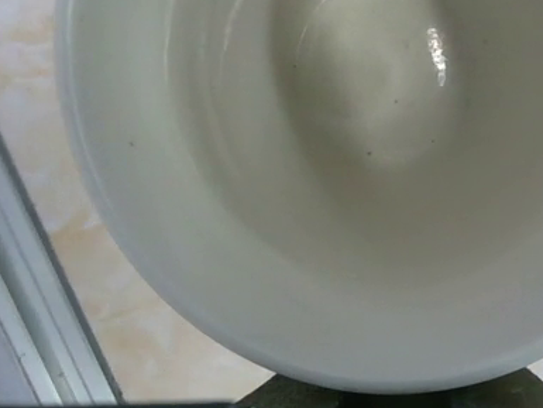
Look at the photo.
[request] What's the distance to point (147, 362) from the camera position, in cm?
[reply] 28.8 cm
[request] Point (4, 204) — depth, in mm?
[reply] 307 mm
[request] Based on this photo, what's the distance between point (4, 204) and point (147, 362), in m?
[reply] 0.097 m
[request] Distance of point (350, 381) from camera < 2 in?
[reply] Nope
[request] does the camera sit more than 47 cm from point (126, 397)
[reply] Nope
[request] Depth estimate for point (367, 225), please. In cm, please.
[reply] 11.0 cm
